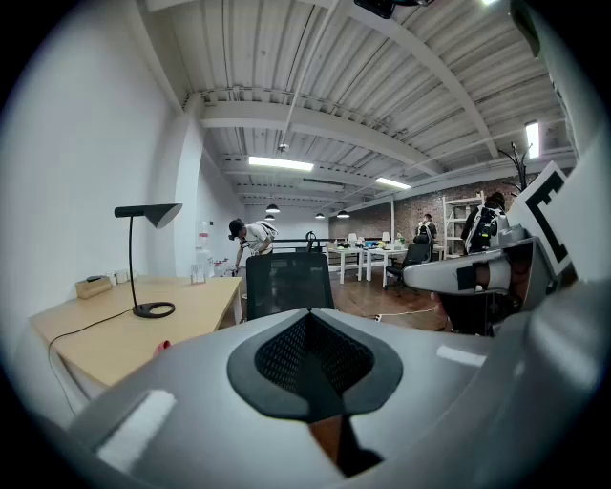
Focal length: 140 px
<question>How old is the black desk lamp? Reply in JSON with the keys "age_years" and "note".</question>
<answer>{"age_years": null, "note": "The lamp's age can't be told from a photo."}</answer>
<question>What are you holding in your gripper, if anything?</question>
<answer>Nothing that I can see.</answer>
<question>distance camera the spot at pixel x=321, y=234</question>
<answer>Approx. 550 centimeters</answer>
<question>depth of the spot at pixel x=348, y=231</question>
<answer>Approx. 549 centimeters</answer>
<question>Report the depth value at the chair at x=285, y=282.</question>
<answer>Approx. 80 centimeters</answer>
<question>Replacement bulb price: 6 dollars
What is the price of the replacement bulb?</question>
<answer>6 dollars</answer>
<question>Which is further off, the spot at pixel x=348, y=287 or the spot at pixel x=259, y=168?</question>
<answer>The spot at pixel x=259, y=168</answer>
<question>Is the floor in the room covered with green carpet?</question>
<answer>No, it's brown.</answer>
